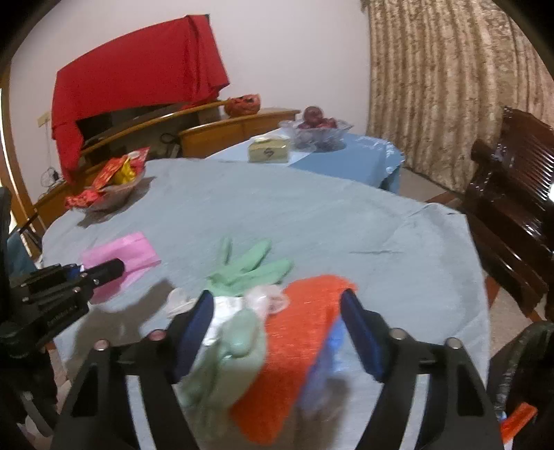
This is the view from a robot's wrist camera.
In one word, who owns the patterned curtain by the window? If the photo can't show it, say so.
Unknown
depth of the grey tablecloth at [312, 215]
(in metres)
Around 0.362 m
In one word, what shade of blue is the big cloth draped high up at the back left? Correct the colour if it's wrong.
Red
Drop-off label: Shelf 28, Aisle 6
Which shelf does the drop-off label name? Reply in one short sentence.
The label names shelf 28.
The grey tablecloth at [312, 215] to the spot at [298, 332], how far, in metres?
Around 0.247 m
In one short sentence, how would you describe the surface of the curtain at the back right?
It has a mottled beige and brown pattern with vertical folds.
